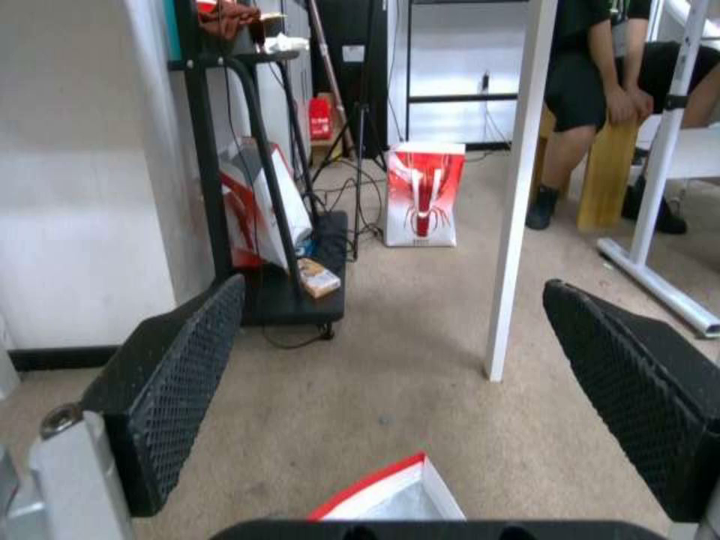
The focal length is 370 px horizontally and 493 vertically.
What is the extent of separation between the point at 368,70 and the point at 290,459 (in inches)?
88.51

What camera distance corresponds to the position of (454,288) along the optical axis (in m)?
1.26

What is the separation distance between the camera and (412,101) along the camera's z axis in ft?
8.45

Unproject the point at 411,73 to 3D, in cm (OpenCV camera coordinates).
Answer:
(35.8, -108.8, 268.9)

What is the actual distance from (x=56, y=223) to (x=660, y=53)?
2.17 metres

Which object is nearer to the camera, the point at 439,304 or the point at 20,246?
the point at 20,246

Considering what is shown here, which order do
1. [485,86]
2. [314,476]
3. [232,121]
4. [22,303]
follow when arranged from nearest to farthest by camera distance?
[314,476]
[22,303]
[232,121]
[485,86]

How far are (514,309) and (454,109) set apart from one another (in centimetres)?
190.2

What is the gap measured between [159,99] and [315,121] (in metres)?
1.63

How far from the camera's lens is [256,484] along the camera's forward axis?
0.71 meters

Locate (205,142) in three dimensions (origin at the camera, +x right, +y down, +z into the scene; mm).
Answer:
(-399, -241, 921)

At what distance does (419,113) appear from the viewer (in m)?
2.74

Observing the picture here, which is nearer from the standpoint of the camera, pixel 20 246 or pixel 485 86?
pixel 20 246

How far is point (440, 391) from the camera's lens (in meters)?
0.89

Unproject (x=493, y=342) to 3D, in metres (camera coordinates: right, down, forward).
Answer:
(0.306, 0.129, 0.855)

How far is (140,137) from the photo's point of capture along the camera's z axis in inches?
31.34

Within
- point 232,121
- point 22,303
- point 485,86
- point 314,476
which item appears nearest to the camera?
point 314,476

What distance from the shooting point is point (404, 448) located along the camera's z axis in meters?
0.76

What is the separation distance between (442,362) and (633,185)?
4.627ft

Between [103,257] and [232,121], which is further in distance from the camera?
[232,121]

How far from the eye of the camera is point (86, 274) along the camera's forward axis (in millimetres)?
897

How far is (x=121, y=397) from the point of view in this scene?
0.07m

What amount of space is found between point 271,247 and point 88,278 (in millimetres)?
465
